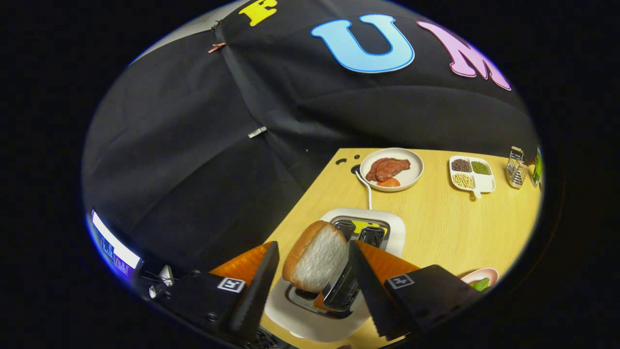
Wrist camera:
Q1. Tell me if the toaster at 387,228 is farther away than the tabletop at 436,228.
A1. no

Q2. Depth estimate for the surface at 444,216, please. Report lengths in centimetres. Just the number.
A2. 27

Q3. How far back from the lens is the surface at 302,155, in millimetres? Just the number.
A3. 936

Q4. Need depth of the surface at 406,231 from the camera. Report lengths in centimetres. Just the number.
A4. 29

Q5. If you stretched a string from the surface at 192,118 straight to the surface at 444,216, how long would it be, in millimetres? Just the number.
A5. 1053

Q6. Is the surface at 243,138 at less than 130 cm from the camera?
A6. yes

